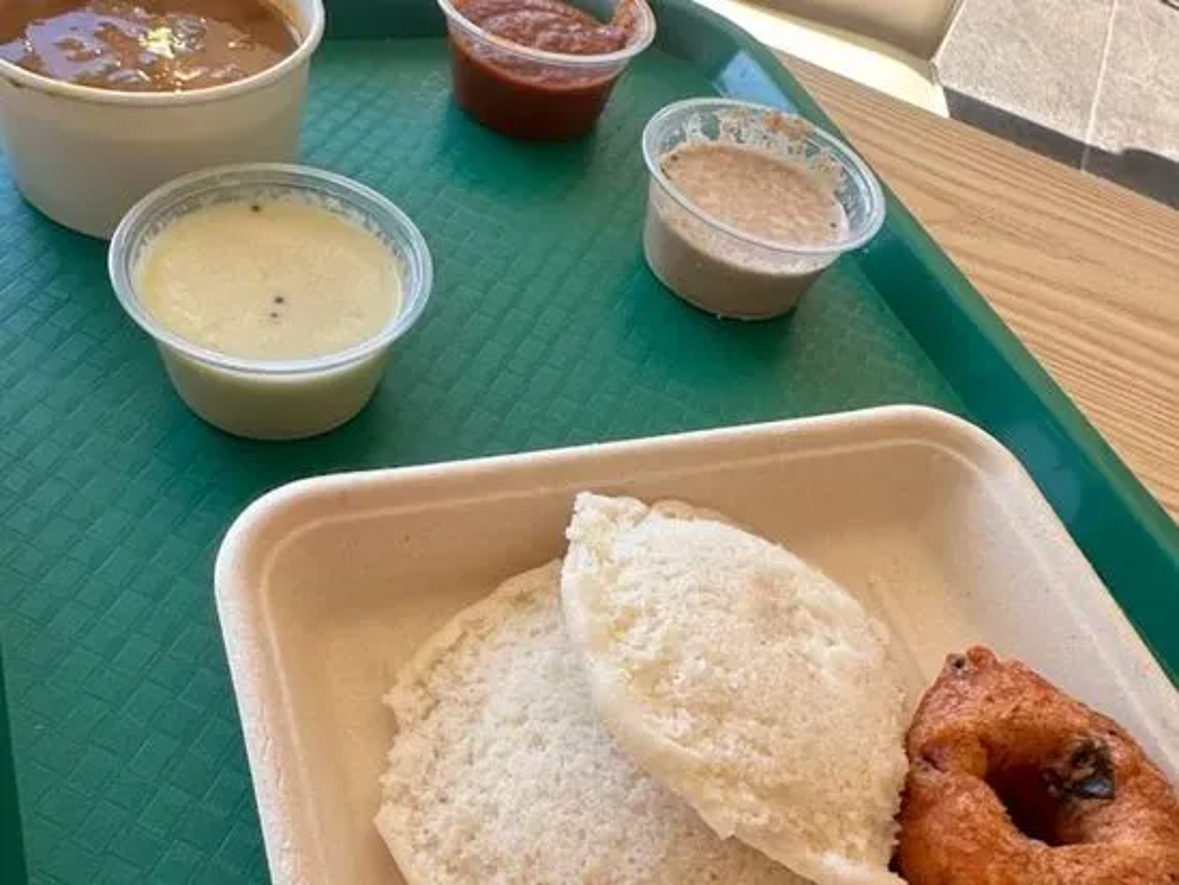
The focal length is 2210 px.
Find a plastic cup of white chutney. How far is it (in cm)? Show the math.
Position in the image: (273, 294)
Opposite edges: (110, 260), (414, 320)
Size in pixels = sqrt((414 - 110)**2 + (320 - 260)**2) = 310 px
Physical size ~ 6.7 cm
Distance = focal length * physical size / size in pixels = 2210 * 6.7 / 310 = 47.8 cm
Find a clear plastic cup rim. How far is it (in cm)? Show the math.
Position in the image: (275, 181)
Opposite edges: (112, 245), (429, 275)
Size in pixels = sqrt((429 - 112)**2 + (275 - 245)**2) = 318 px
Physical size ~ 6.9 cm
Distance = focal length * physical size / size in pixels = 2210 * 6.9 / 318 = 48.0 cm
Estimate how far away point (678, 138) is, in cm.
55.4
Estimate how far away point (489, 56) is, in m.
0.555
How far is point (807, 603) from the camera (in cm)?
42.6
